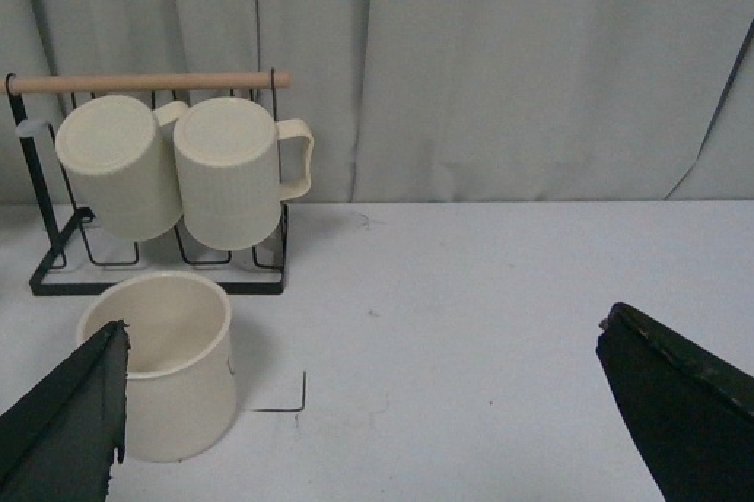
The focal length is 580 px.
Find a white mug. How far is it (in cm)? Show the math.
Pixel: (226, 136)
Edge pixels: (243, 99), (243, 247)
Apparent size = 247 - 99 = 148 px
Actual size ~ 11.7 cm
Distance = focal length * actual size / apparent size = 580 * 11.7 / 148 = 45.9 cm
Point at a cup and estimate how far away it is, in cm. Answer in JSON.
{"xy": [181, 391], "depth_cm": 33.3}
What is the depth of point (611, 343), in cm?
9.7
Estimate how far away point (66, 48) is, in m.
0.55
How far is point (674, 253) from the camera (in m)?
0.54
